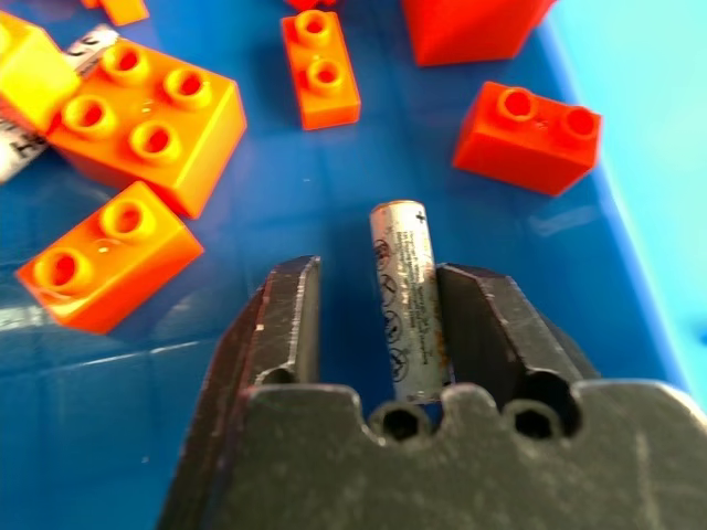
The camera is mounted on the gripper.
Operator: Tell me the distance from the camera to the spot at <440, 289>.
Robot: approximately 11 centimetres
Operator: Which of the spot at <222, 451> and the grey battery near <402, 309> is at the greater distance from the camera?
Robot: the grey battery near <402, 309>
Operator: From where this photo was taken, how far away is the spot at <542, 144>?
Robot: approximately 10 centimetres
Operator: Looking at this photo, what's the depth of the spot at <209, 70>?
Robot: approximately 12 centimetres
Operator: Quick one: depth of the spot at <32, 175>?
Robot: approximately 11 centimetres
